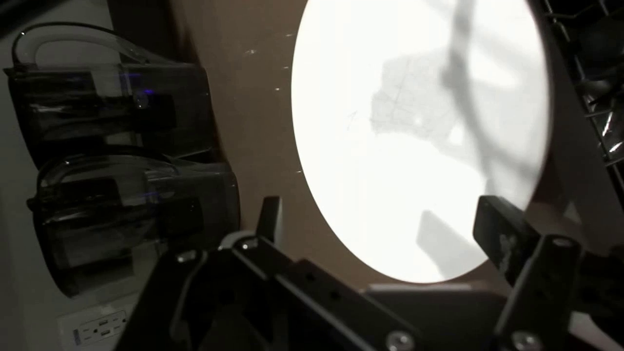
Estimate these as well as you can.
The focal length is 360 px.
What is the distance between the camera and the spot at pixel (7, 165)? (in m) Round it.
around 0.59 m
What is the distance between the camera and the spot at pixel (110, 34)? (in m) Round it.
around 0.51 m
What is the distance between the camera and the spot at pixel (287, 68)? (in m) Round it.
around 0.35 m
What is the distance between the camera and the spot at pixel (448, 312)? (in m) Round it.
around 0.09 m
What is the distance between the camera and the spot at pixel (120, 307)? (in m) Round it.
around 0.61 m
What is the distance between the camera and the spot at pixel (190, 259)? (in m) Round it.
around 0.11 m
